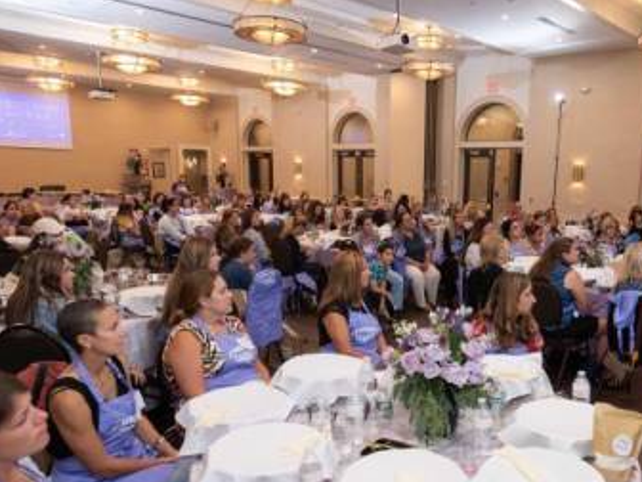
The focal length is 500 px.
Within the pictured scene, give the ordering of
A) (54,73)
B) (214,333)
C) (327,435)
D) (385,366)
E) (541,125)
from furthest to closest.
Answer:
(54,73) → (541,125) → (214,333) → (385,366) → (327,435)

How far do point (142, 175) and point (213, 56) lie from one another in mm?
7346

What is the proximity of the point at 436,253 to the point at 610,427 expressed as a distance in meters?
6.20

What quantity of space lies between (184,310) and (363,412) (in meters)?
1.27

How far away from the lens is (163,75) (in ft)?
56.1

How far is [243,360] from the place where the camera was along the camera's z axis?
9.72ft

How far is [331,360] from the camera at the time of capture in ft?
8.19

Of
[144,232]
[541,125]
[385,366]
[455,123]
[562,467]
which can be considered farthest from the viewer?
[455,123]

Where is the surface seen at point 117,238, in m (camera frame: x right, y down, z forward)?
(-2.95, -0.07, 9.03)

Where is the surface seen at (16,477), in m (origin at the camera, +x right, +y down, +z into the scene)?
(-0.77, 0.64, 1.66)

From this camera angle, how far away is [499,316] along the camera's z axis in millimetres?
2735

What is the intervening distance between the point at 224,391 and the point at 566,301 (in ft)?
8.89

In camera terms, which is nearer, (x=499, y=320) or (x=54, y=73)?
(x=499, y=320)

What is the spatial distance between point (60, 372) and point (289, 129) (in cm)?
1710

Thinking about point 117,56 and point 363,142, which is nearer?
point 117,56

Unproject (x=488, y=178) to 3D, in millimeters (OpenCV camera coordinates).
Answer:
(4528, -1658, 12702)

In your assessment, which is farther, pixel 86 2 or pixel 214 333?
pixel 86 2

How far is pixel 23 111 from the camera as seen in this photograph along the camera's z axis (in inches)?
729

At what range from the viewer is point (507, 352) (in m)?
2.67

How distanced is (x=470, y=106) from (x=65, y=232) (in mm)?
9848

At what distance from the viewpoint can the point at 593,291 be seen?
162 inches

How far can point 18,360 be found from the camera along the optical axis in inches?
115

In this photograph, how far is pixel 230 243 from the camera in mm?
5036
